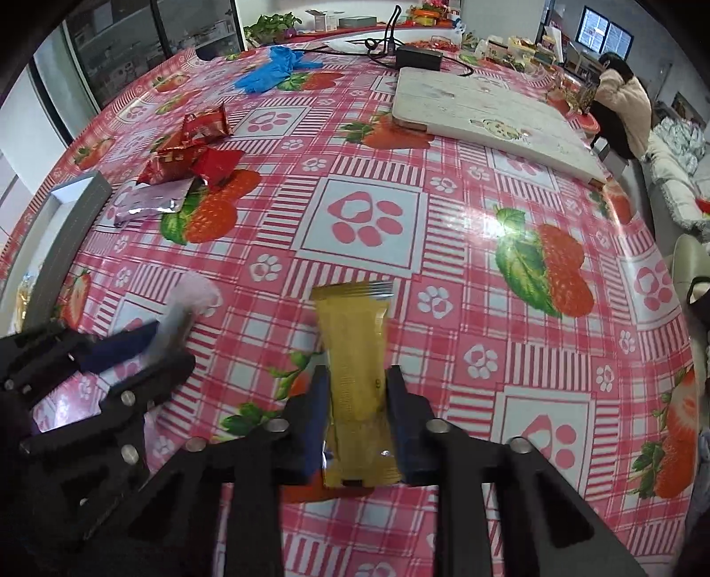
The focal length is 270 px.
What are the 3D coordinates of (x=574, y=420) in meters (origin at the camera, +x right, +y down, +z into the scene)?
(0.123, 0.066, 0.109)

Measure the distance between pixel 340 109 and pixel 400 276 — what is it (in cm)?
20.0

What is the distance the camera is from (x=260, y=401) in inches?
4.76

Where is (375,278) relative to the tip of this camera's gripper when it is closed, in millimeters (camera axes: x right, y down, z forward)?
(9, -50, 17)

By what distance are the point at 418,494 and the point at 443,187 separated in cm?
18.6

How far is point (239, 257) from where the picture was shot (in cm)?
15.3

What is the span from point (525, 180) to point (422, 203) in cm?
10.8

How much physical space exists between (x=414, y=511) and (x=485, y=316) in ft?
0.348

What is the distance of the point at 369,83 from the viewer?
0.837ft

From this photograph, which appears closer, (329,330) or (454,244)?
(329,330)

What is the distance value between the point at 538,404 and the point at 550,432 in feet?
0.062

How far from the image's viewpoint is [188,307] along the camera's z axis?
134 millimetres

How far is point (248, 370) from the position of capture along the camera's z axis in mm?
127

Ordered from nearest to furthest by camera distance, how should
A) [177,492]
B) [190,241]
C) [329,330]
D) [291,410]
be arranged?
[177,492], [291,410], [329,330], [190,241]

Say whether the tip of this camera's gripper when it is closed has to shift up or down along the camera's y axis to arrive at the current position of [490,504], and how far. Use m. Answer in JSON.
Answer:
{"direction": "down", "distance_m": 0.063}

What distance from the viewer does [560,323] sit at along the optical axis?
13.2 centimetres

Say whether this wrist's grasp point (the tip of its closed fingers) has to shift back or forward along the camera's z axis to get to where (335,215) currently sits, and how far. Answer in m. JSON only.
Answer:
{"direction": "forward", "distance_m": 0.033}

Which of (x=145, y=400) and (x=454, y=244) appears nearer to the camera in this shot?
(x=145, y=400)

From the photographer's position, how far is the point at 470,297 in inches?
5.53

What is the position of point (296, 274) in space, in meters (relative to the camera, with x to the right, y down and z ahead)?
(-0.033, -0.016, 0.147)

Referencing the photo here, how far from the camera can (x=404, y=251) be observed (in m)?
0.152

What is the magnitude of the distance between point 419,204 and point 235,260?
0.120 metres

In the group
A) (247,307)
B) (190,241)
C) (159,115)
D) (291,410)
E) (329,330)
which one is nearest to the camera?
(291,410)

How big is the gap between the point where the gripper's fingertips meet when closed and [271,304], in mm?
60

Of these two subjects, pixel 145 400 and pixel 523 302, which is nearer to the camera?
pixel 145 400

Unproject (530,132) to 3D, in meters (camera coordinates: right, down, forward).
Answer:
(0.179, -0.177, 0.201)

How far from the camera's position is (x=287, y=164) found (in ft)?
0.612
